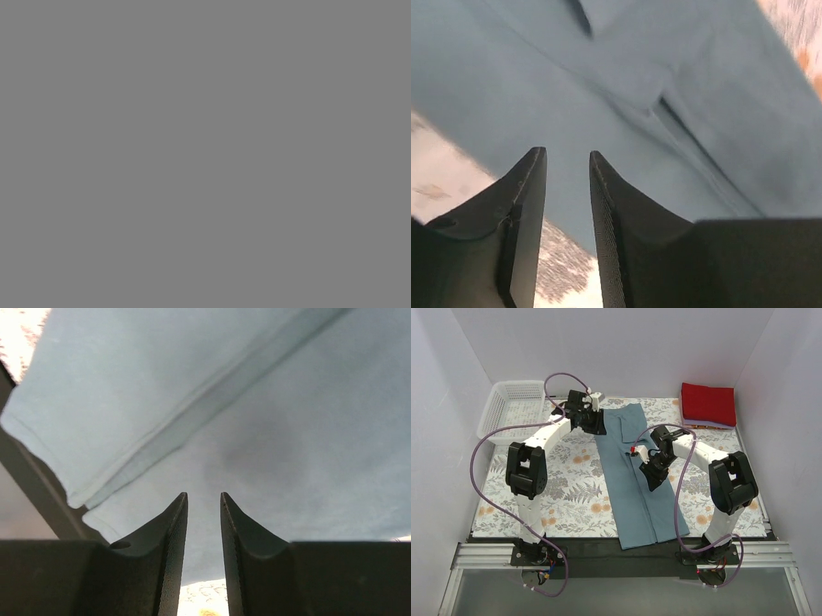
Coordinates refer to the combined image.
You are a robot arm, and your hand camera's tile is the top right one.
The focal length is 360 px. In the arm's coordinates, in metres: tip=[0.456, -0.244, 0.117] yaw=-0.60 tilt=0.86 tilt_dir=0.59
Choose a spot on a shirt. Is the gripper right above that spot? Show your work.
Shirt: pixel (557, 10)
Spot straight below the gripper: (507, 125)
Gap right in the image: about 0.036 m
Gap up in the image: about 0.078 m
Image right, in the arm's axes = (cos(yaw), sin(yaw)) = (cos(-0.60), sin(-0.60)) = (0.825, -0.565)
Image up, in the arm's axes = (-sin(yaw), cos(yaw)) = (0.565, 0.825)
Move = gap right * image right + gap up * image up = 0.036 * (0.825, -0.565) + 0.078 * (0.565, 0.825) = (0.074, 0.044) m
Goal = tip + move = (0.456, -0.244) + (0.074, 0.044) = (0.530, -0.200) m
Length of the move = sqrt(0.074^2 + 0.044^2) = 0.086 m
Lined up (within 0.02 m)? 0.086 >= 0.02, so no
